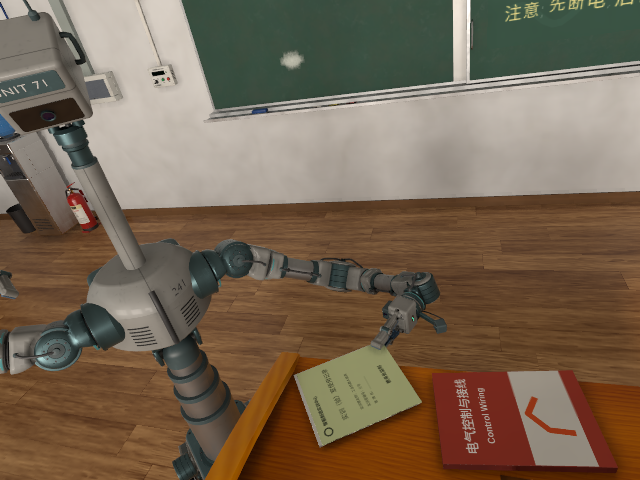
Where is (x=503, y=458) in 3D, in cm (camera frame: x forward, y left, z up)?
(68.5, -30.0, -35.7)

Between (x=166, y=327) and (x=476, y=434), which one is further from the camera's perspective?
(x=166, y=327)

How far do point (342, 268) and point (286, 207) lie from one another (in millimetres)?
2530

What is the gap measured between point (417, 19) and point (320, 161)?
1238mm

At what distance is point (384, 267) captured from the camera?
2.833 meters

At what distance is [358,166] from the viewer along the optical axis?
3.356m

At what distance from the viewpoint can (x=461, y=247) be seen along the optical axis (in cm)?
286.6

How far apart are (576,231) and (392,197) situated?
132.0cm

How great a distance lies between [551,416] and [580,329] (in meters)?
1.668

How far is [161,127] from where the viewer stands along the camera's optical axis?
3629 mm

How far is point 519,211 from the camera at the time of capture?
3.107 metres

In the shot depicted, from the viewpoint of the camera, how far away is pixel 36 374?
2.563m

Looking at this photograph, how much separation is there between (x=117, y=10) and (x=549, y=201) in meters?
3.532

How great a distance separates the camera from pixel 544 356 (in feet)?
6.634

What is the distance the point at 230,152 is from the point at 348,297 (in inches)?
68.64

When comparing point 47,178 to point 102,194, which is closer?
point 102,194

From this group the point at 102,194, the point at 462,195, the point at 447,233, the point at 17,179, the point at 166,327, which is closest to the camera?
the point at 102,194

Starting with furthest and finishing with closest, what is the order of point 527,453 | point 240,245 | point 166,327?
point 240,245 > point 166,327 > point 527,453

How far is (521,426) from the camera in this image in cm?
72.4

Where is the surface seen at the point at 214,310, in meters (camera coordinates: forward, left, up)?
(2.774, 0.699, -0.467)

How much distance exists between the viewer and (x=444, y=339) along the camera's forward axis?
2.220 m

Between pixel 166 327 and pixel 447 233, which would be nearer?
pixel 166 327

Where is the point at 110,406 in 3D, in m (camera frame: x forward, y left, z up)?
(2.246, 1.124, -0.894)
